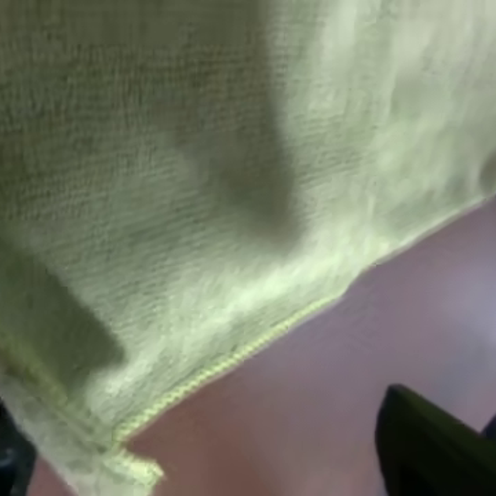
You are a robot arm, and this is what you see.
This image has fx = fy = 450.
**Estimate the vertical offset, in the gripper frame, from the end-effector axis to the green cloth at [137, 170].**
1.8 inches up.

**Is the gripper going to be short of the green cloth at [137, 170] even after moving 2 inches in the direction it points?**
No.

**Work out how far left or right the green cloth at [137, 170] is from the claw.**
0.5 inches left.

